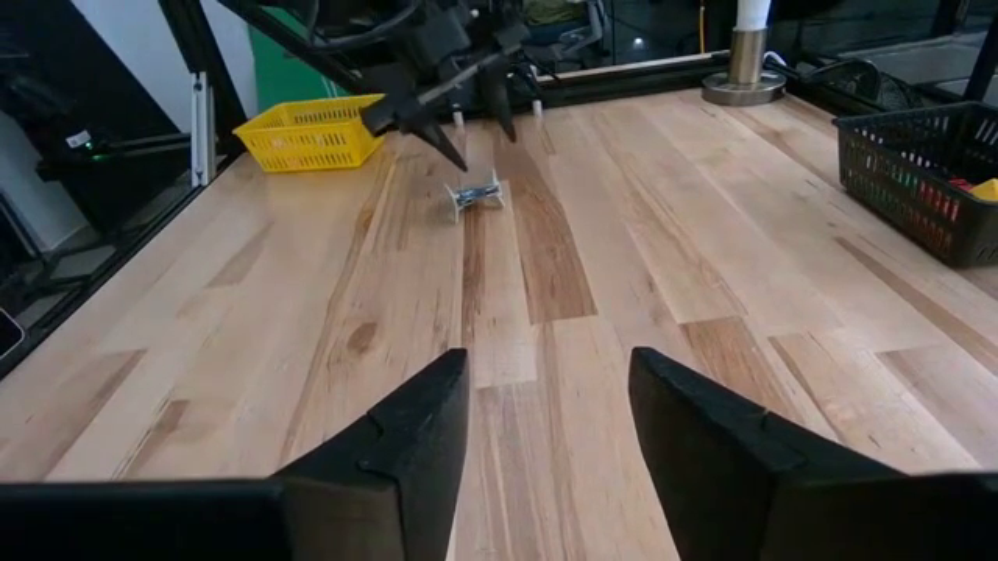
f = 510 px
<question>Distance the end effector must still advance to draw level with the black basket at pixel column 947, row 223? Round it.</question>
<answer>Close to 20 centimeters.</answer>
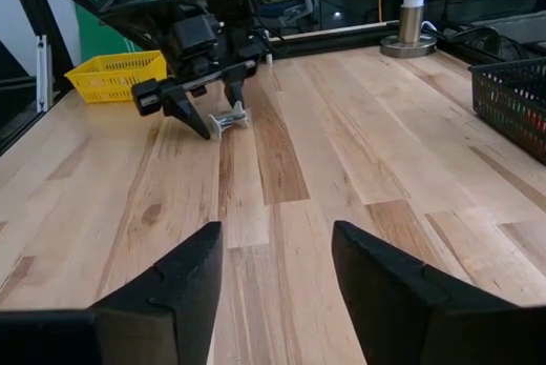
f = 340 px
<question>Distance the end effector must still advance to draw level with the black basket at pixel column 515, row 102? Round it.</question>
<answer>Close to 24 centimeters.</answer>
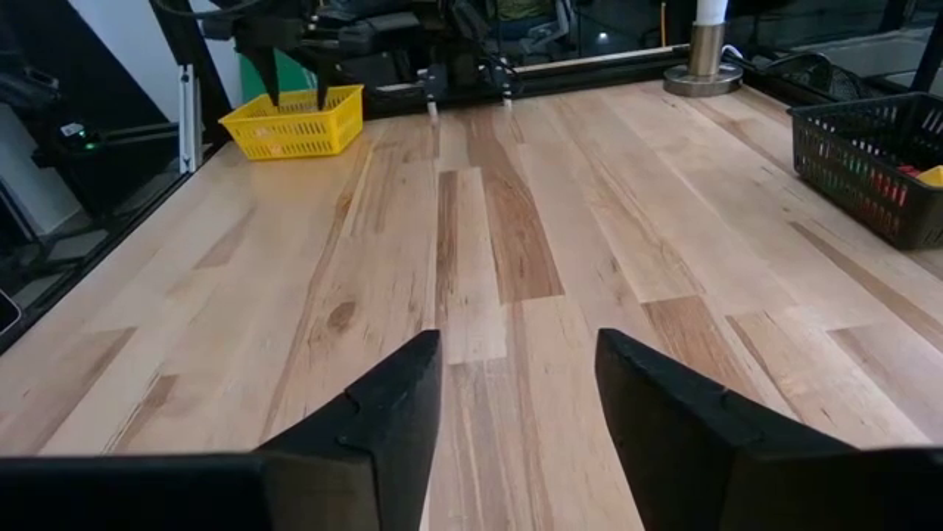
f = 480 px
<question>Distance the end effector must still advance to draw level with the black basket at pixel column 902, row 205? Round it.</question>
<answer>Close to 20 centimeters.</answer>
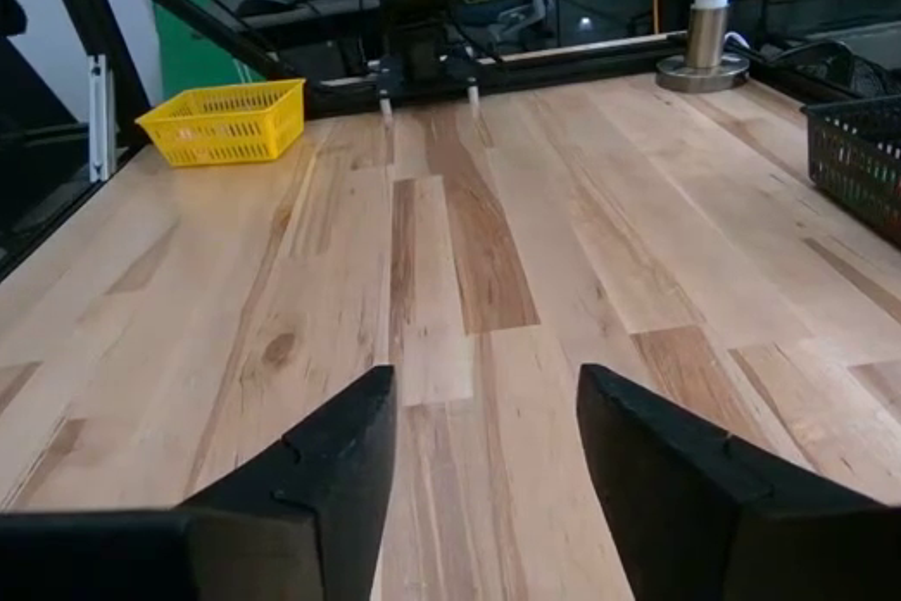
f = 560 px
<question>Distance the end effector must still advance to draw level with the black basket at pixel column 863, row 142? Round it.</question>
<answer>Close to 26 centimeters.</answer>
